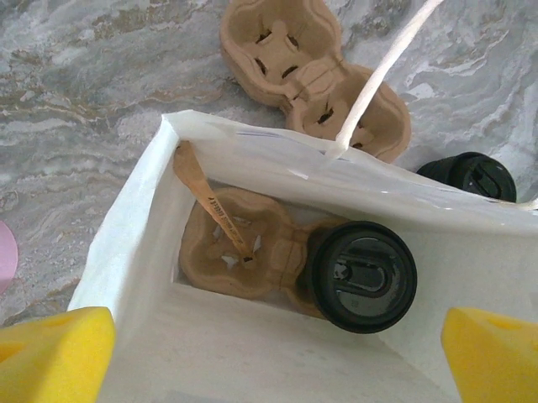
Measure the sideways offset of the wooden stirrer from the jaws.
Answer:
left: 4.5 cm
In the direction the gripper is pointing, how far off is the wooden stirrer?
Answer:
12.5 cm
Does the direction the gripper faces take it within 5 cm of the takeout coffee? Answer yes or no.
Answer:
no
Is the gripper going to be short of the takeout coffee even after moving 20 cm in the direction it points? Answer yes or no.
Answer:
no
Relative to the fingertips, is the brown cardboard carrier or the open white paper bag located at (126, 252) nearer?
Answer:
the open white paper bag
